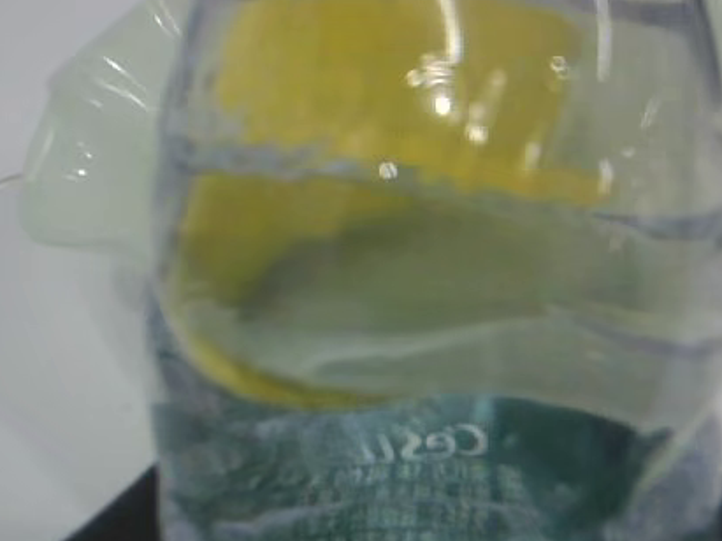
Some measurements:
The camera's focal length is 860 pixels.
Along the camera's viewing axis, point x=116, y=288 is 26.0 centimeters out.
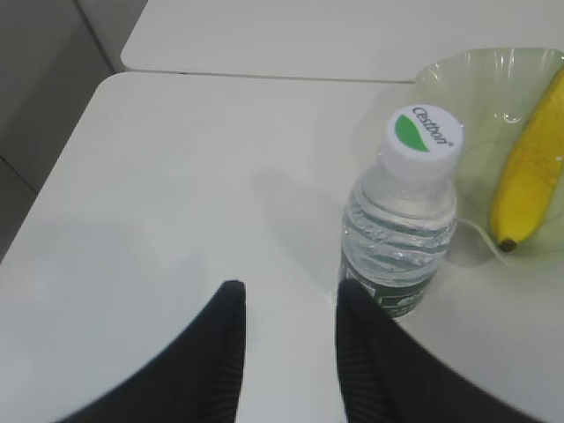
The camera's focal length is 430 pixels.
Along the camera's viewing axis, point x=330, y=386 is 28.8 centimeters out.
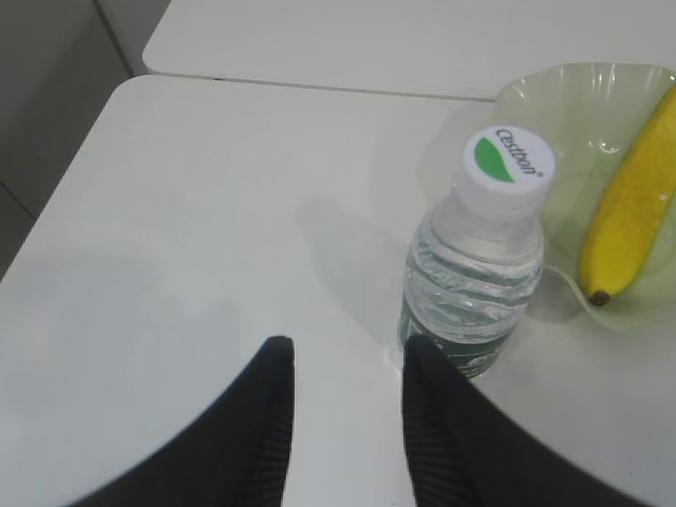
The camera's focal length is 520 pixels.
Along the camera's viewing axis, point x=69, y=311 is 34.9 centimeters out.
